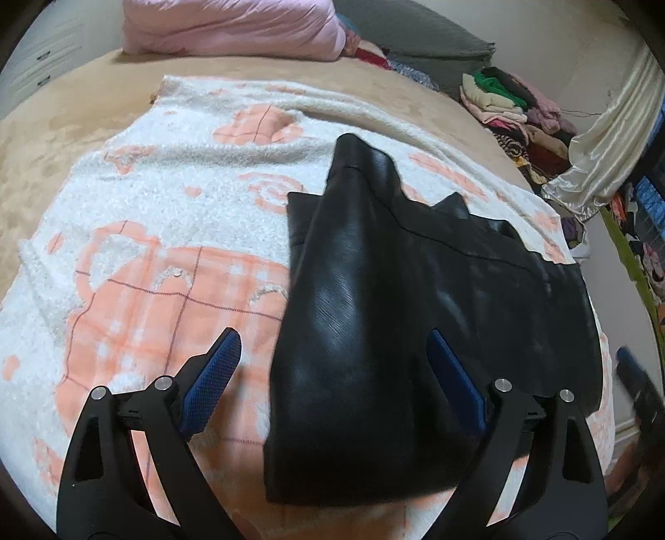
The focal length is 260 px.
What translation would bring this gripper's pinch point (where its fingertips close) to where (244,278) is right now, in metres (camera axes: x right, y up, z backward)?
(-0.060, 0.025, -0.038)

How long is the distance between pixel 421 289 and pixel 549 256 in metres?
0.477

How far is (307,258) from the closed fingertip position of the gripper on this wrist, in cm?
4.0

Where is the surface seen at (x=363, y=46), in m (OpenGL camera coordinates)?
(0.187, 1.317, -1.119)

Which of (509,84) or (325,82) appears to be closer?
(325,82)

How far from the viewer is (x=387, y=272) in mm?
144

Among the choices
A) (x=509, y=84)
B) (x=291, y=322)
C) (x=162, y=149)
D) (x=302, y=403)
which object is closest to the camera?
(x=302, y=403)

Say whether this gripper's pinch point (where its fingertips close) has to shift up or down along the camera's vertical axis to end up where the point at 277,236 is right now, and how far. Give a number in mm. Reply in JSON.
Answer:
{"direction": "up", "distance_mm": 56}

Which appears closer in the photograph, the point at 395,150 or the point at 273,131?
the point at 273,131

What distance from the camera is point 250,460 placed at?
10.3 centimetres

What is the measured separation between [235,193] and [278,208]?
4.3cm

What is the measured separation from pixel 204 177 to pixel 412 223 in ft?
0.629

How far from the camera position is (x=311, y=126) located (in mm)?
328

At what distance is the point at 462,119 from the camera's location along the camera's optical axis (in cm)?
94.6

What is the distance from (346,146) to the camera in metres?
0.186

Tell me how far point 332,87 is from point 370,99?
106 millimetres

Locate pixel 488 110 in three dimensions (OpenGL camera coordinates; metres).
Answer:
(0.957, 0.946, -1.138)

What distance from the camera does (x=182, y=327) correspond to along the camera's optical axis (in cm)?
13.3

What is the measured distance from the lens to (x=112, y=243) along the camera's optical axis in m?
0.141

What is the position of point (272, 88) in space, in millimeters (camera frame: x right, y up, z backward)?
(-106, 310, -365)

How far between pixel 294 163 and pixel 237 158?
6.6cm

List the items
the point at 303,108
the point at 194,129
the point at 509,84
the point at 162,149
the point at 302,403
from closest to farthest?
the point at 302,403, the point at 162,149, the point at 194,129, the point at 303,108, the point at 509,84

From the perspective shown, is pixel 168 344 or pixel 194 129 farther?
pixel 194 129

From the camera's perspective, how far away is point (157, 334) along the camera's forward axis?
0.124 metres

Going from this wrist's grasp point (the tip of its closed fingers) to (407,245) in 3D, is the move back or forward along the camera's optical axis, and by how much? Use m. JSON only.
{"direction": "forward", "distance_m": 0.051}

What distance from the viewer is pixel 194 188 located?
19.7 centimetres

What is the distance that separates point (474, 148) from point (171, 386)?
0.875 m
